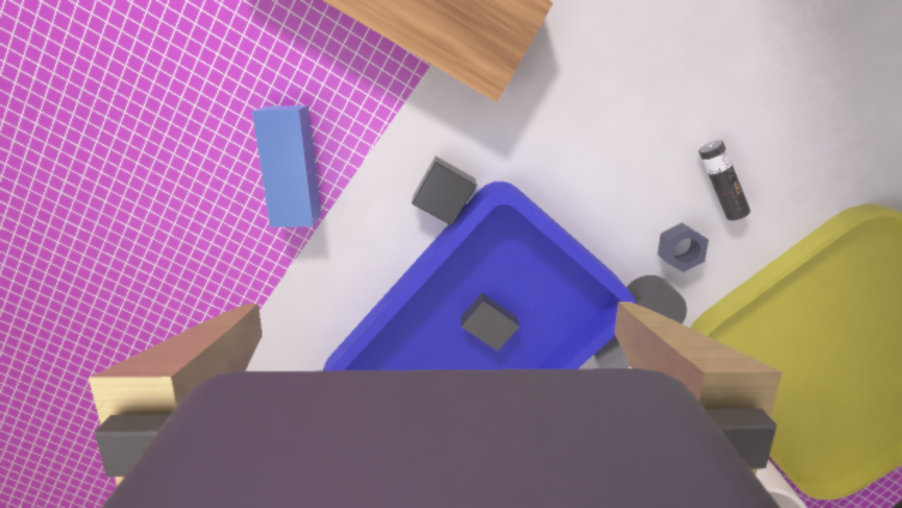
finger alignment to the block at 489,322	3.3cm to the right, then 9.3cm down.
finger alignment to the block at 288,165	8.5cm to the left, then 1.2cm up.
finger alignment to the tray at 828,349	27.6cm to the right, then 12.5cm down.
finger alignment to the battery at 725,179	17.3cm to the right, then 0.1cm up.
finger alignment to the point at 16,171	25.7cm to the left, then 0.5cm up.
